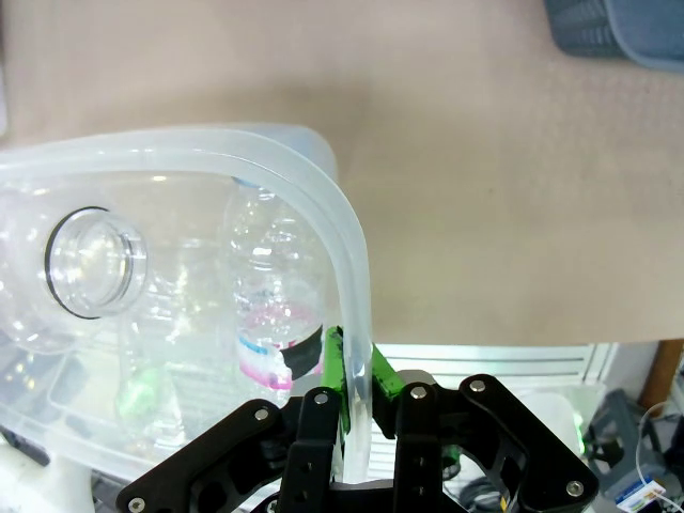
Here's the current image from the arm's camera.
Compare the depth of the point at (x=460, y=39) and the point at (x=491, y=252). Which is farther?
The point at (x=491, y=252), by depth.
what depth is the point at (x=592, y=175) at
[cm]
27.8 centimeters or so.
Distance, the point at (x=460, y=39) to the point at (x=491, y=252)? [cm]
About 18.3 centimeters apart.
